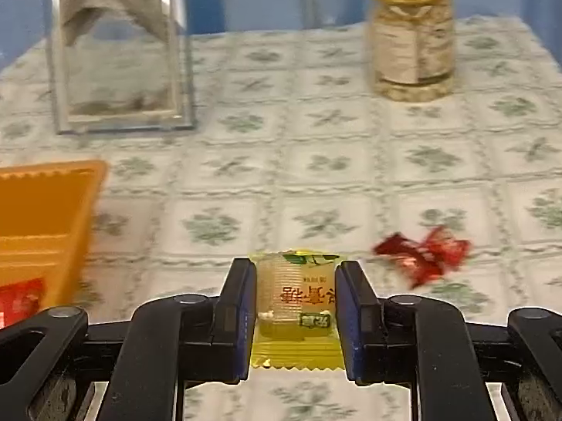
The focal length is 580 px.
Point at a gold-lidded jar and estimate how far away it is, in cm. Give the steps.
Position in the image: (410, 11)
Edges: (369, 32), (454, 31)
Apparent size = sqrt((454 - 369)**2 + (32 - 31)**2) = 85 px
True size ~ 9.5 cm
Depth = focal length * true size / apparent size = 580 * 9.5 / 85 = 64.8 cm
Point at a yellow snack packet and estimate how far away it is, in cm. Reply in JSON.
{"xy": [294, 335], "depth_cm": 12.2}
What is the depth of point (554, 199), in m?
0.473
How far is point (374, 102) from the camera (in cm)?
65.0
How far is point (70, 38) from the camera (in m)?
0.619
